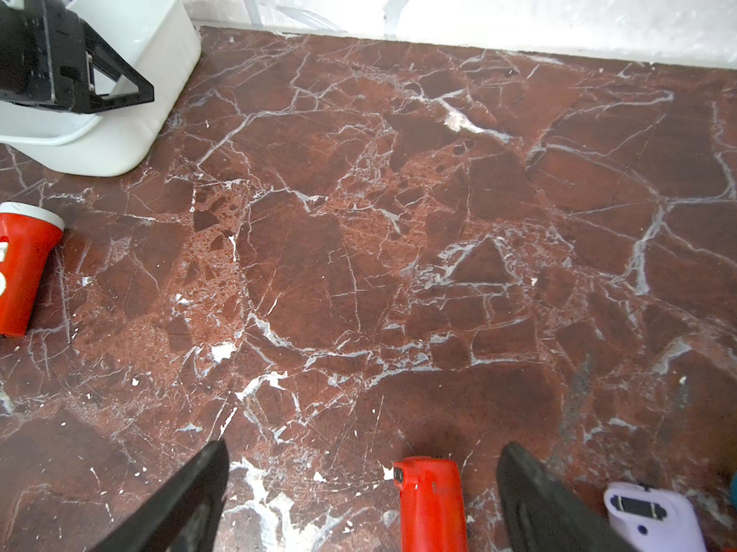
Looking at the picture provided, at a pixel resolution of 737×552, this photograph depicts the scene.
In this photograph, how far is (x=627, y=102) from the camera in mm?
292

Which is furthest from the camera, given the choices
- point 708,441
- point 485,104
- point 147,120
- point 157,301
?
point 147,120

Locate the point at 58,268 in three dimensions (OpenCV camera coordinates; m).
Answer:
(-0.319, -0.007, 0.310)

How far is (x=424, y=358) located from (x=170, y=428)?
20.2 centimetres

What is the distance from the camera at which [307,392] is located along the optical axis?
0.233 meters

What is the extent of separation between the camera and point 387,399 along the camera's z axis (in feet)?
0.736

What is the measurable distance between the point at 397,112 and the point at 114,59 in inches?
10.42

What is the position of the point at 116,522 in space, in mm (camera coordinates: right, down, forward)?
(-181, 165, 216)

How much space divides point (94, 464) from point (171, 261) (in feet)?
0.536

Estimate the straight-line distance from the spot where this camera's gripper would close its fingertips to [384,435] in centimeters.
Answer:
13.3

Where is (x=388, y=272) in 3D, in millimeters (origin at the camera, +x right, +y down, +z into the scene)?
(17, -3, 261)

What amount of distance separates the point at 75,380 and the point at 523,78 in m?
0.495

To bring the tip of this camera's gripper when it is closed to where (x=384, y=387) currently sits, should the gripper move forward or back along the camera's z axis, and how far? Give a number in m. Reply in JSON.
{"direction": "forward", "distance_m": 0.133}

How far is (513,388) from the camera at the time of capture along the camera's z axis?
217 millimetres

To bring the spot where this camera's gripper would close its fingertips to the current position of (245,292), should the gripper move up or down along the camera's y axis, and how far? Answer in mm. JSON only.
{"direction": "up", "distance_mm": 38}

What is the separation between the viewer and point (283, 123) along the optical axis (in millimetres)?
343

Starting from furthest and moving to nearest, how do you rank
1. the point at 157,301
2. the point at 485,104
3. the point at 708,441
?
the point at 485,104, the point at 157,301, the point at 708,441

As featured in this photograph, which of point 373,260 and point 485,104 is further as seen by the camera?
point 485,104

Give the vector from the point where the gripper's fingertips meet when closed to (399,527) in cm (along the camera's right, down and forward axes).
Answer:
(2.2, 9.7, 10.1)

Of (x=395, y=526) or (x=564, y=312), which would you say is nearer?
(x=395, y=526)

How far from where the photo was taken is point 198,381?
24.7 centimetres

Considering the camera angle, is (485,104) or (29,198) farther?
(29,198)

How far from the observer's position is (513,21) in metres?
0.349

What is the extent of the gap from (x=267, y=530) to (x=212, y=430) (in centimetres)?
7.6

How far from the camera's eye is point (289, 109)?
350mm

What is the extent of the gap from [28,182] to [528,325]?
22.28 inches

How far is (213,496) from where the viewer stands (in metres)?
0.084
